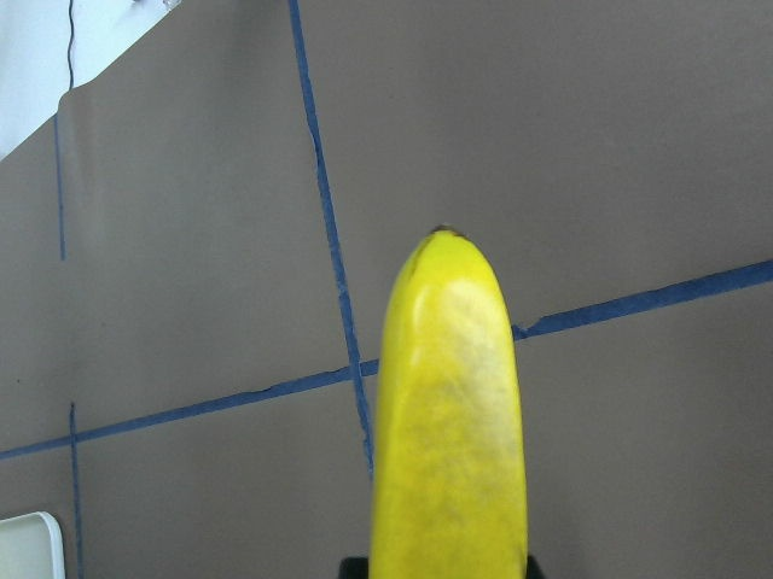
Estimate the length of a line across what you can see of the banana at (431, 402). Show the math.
True size ≈ 3.5 cm
Endpoints: (378, 402), (518, 402)
Size in pixels = 518 - 378 = 140 px
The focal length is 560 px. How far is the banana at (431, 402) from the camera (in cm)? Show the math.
Distance from the camera = focal length * true size / size in pixels = 560 * 3.5 / 140 = 14.0 cm
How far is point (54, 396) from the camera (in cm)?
64.1
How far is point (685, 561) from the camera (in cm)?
27.6
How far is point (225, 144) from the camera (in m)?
0.505
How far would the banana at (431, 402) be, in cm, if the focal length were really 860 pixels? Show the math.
Distance from the camera = focal length * true size / size in pixels = 860 * 3.5 / 140 = 21.5 cm
